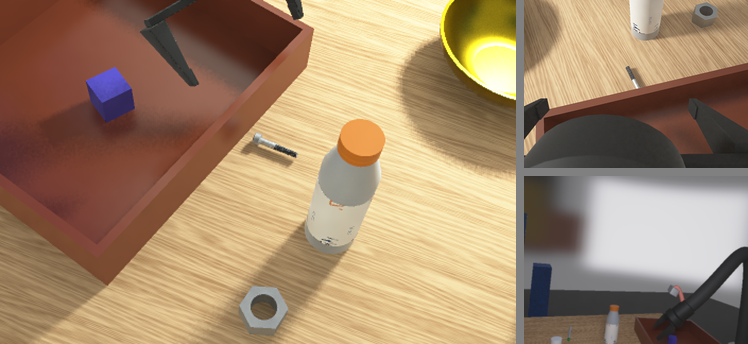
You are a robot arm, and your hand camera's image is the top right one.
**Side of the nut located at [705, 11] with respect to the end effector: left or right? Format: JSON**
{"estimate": "right"}

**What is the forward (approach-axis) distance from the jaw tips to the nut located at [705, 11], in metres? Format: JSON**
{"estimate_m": 0.166}

